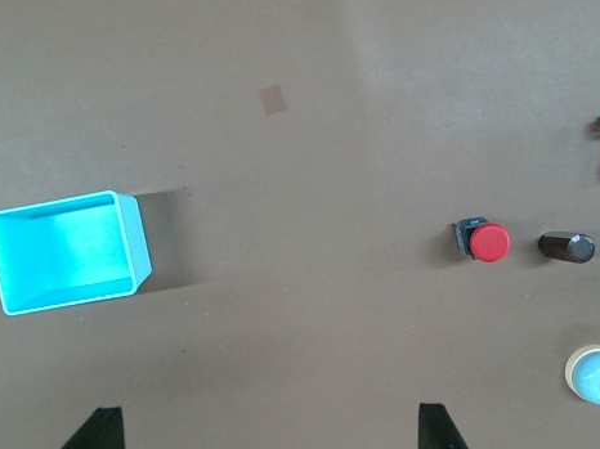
Which is at less depth: the blue bin or the red button?
The red button is in front.
How much is the width of the red button?
Roughly 3.7 cm.
dist the red button at (491, 238) to the blue bin at (71, 251)?
The distance is about 46.2 cm.
